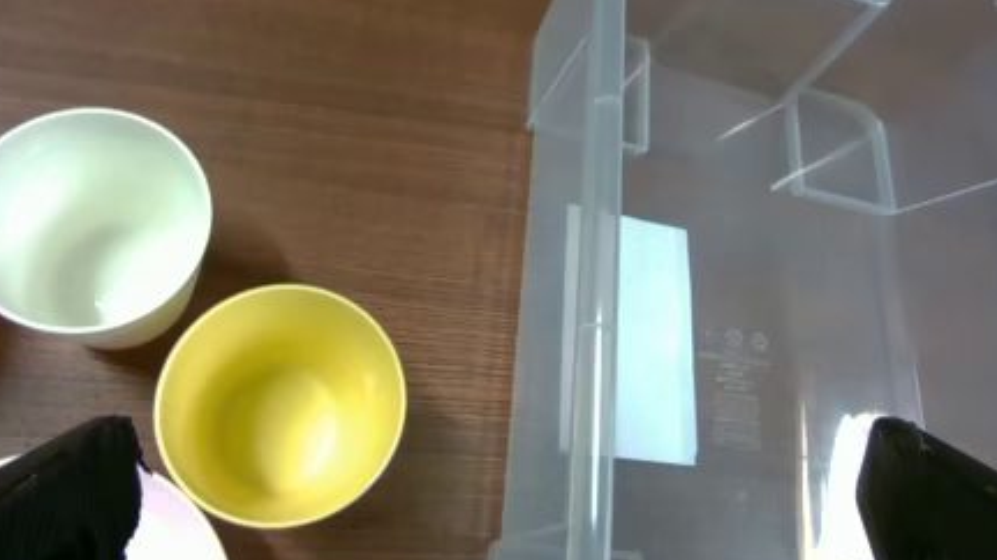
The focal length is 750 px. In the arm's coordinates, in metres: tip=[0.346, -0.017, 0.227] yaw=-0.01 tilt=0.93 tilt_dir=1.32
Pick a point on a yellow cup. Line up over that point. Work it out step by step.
Yellow cup: pixel (283, 401)
Spot straight below the gripper: (348, 503)
Offset right in the image ≈ -0.020 m
Offset up in the image ≈ 0.042 m
Image right, in the arm's axes = (cos(yaw), sin(yaw)) = (cos(-0.01), sin(-0.01)) = (1.000, -0.010)
Image up, in the arm's axes = (-sin(yaw), cos(yaw)) = (0.010, 1.000)
Move = offset right * image right + offset up * image up = -0.020 * (1.000, -0.010) + 0.042 * (0.010, 1.000) = (-0.020, 0.042) m
New position = tip + move = (0.346, -0.017) + (-0.020, 0.042) = (0.326, 0.025) m
Distance to move = sqrt((-0.020)^2 + 0.042^2) = 0.047 m
Lined up already (within 0.02 m)? 0.047 >= 0.02, so no
